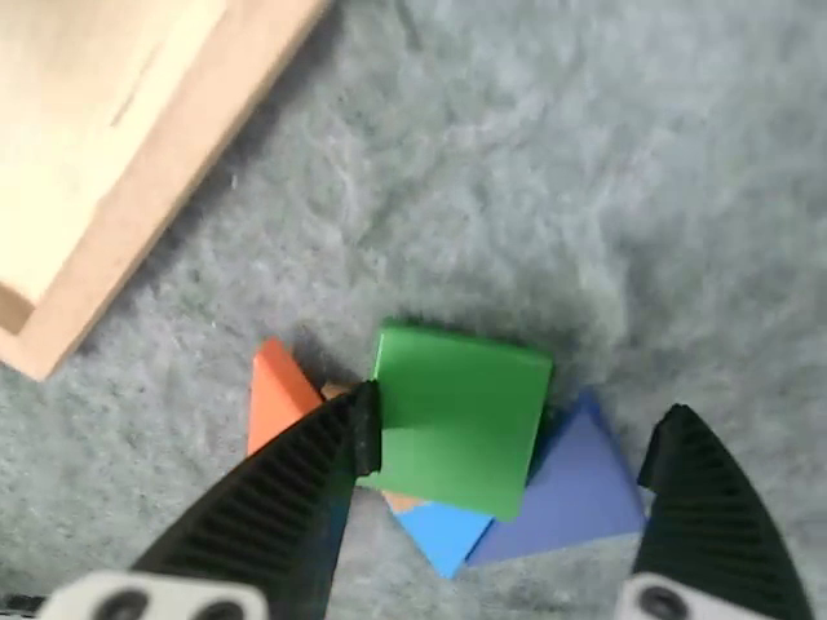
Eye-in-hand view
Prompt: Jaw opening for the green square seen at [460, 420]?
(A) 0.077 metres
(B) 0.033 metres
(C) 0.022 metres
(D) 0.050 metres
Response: (B)

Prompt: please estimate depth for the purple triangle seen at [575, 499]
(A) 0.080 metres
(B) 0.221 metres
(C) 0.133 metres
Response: (C)

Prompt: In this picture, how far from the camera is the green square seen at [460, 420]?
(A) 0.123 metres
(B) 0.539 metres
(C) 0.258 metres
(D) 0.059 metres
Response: (A)

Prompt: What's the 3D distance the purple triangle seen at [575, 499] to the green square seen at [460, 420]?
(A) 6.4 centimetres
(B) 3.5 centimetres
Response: (B)

